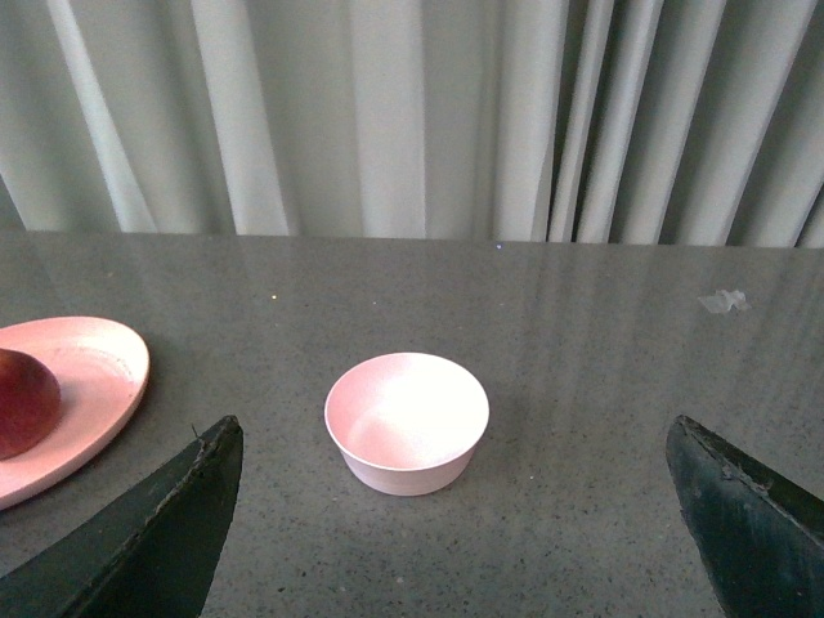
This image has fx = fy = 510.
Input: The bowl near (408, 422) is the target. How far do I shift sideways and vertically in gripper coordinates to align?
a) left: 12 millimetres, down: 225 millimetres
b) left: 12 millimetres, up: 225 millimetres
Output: a) left: 12 millimetres, down: 225 millimetres
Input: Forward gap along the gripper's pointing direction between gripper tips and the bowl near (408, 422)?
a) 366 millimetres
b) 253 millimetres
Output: b) 253 millimetres
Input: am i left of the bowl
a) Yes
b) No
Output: b) No
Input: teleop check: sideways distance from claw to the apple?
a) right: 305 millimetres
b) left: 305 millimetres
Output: b) left: 305 millimetres
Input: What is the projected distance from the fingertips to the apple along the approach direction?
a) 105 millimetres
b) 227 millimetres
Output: b) 227 millimetres
